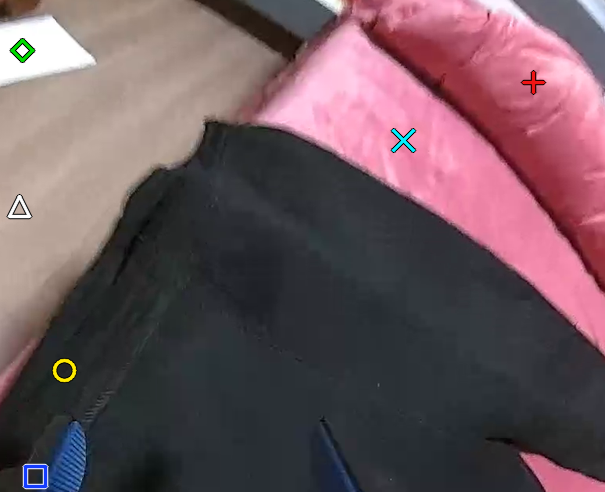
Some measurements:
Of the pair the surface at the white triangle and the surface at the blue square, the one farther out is the surface at the white triangle.
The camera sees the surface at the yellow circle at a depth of 182 mm.
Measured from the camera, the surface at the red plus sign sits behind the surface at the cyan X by 104 mm.
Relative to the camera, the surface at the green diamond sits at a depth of 916 mm.
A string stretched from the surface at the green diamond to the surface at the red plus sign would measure 1036 mm.
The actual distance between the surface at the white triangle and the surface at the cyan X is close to 618 mm.
